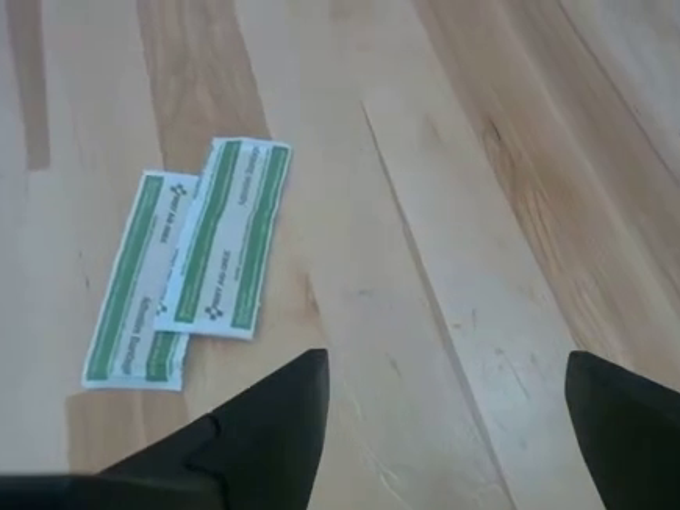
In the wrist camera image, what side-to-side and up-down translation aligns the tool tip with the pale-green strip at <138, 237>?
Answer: left by 11.5 centimeters, up by 0.3 centimeters
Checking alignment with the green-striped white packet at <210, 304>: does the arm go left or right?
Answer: left
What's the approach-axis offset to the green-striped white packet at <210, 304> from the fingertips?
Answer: 7.8 centimeters
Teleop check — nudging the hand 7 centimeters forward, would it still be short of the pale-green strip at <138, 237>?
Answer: yes
